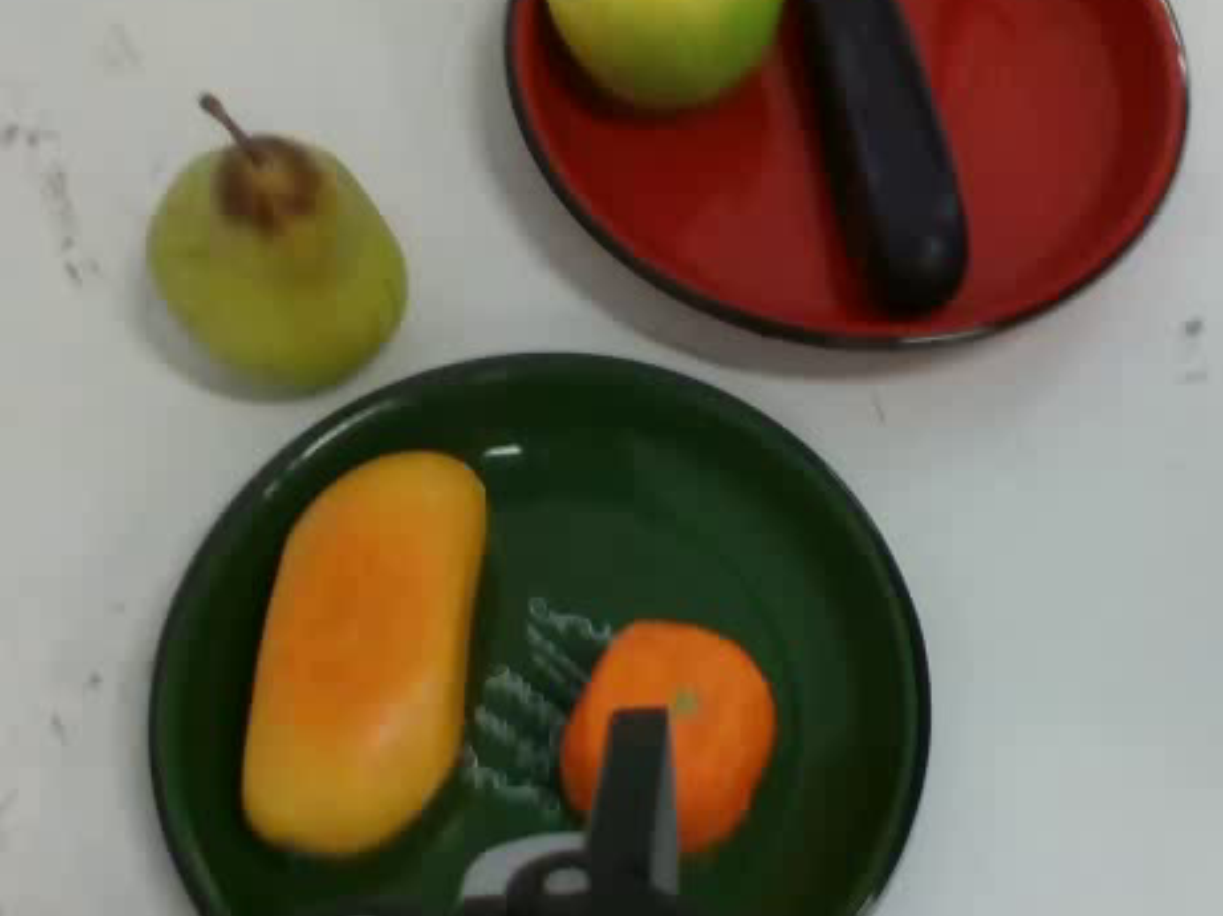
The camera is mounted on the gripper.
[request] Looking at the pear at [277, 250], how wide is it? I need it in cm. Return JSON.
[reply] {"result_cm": 7.7}
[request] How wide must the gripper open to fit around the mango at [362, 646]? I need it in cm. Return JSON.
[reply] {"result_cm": 5.6}
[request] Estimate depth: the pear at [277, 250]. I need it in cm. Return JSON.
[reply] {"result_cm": 45.7}
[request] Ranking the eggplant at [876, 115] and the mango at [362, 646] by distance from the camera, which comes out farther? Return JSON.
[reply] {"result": "eggplant"}
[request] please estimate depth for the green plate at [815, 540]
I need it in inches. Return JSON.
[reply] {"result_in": 19.7}
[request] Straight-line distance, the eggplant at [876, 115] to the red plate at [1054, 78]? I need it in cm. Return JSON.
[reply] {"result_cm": 9.7}
